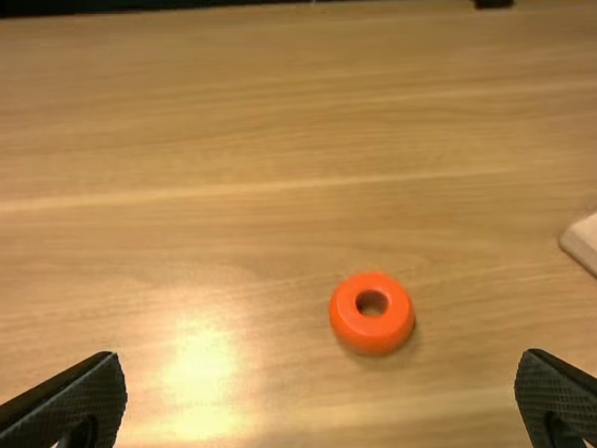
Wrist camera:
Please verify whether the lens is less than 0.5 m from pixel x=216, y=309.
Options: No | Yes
Yes
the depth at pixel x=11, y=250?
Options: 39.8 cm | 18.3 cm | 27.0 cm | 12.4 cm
27.0 cm
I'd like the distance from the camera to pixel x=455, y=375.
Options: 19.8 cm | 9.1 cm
19.8 cm
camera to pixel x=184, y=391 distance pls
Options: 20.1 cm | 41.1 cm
20.1 cm
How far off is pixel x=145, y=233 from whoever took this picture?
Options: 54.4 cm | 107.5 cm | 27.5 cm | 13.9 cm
27.5 cm
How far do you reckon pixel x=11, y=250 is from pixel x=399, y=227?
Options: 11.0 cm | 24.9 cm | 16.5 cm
24.9 cm
